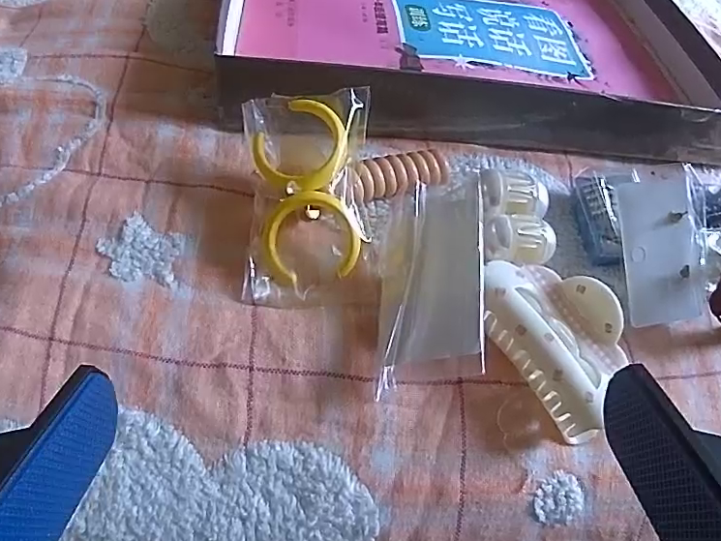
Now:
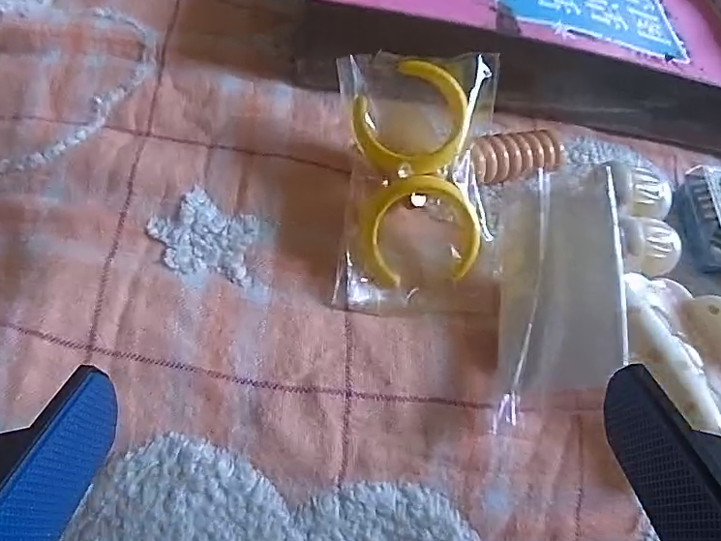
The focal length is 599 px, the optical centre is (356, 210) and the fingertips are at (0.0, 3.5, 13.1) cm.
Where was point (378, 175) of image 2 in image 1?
[277, 194]
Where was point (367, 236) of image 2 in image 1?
[265, 243]
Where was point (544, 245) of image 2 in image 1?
[417, 244]
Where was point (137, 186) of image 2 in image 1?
[90, 215]
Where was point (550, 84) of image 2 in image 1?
[442, 110]
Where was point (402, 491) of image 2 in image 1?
[298, 449]
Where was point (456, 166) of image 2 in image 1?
[339, 183]
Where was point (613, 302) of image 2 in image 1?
[472, 286]
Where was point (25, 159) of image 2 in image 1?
[3, 198]
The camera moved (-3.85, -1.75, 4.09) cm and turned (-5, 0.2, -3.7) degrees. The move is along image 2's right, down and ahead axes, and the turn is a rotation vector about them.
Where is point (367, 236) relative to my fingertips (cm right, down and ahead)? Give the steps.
In image 1: (265, 243)
Lens distortion: small
With the camera's turn undone = (265, 243) rotated by (5, -0.2, 3.7) degrees = (263, 185)
Shift in x = 263 - 367 = -104 px
Pixels from centre = 263 - 356 = -93 px
Depth = (focal length * move right - pixels from centre * move ahead) / shift = (599 * (-3.85) - (-93) * 4.09) / (-104) = (-2306.15 - (-380.37)) / (-104) = -1925.78 / (-104) = 18.5 cm
Right of the camera = (x - centre x) * depth / focal length = (367 - 356) * 18.5 / 599 = 0.3 cm
Down from the camera = (y - centre y) * depth / focal length = (236 - 210) * 18.5 / 599 = 0.8 cm
From the fingertips = (right, down, depth) - fingertips = (0.3, 0.8, 18.5) - (0.0, 3.5, 13.1) = (0.3, -2.7, 5.4) cm
Between the fingers? no
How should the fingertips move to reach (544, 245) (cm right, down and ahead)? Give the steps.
In image 1: (417, 244)
Lens distortion: small
With the camera's turn undone = (417, 244) rotated by (5, -0.2, 3.7) degrees = (414, 196)
Shift in x = 414 - 544 = -130 px
Pixels from centre = 414 - 356 = 58 px
Depth = (focal length * move right - pixels from centre * move ahead) / shift = (599 * (-3.85) - 58 * 4.09) / (-130) = (-2306.15 - 237.22) / (-130) = -2543.37 / (-130) = 19.6 cm
Right of the camera ~ 6.4 cm
Down from the camera ~ 1.2 cm
From the fingertips = (right, down, depth) - fingertips = (6.4, 1.2, 19.6) - (0.0, 3.5, 13.1) = (6.4, -2.3, 6.5) cm
Between the fingers? no
